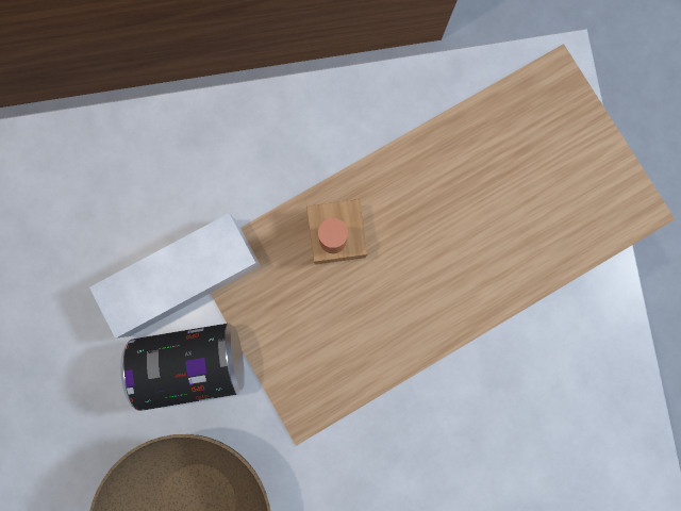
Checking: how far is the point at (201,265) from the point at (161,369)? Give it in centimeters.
11.3
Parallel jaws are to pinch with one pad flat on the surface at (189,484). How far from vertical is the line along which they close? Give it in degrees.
0
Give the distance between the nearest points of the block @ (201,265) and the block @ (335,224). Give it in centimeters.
6.0
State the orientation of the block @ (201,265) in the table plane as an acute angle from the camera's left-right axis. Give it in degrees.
29
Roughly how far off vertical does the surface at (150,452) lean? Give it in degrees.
29
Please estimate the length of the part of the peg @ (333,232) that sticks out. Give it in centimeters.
5.9
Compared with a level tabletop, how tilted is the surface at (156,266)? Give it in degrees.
0
